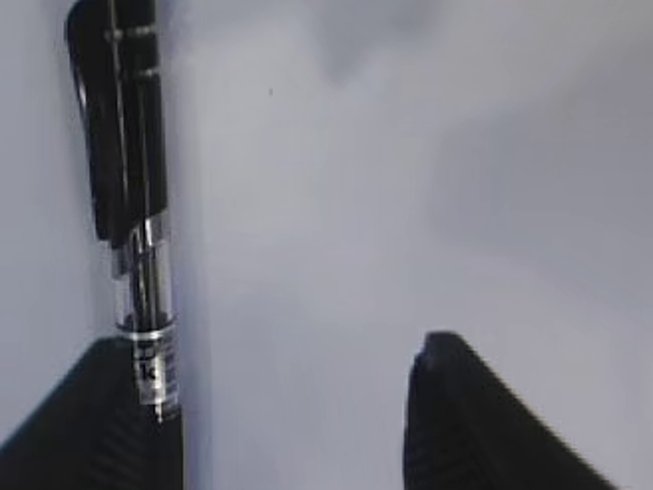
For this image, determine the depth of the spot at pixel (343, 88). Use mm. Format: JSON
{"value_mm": 185}
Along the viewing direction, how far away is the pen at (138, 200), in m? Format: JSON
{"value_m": 0.178}
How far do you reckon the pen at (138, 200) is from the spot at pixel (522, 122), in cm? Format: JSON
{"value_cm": 7.6}
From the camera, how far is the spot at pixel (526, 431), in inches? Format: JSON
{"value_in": 3.8}
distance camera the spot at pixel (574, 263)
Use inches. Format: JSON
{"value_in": 8.0}
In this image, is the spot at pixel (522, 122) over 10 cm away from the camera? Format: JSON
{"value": true}
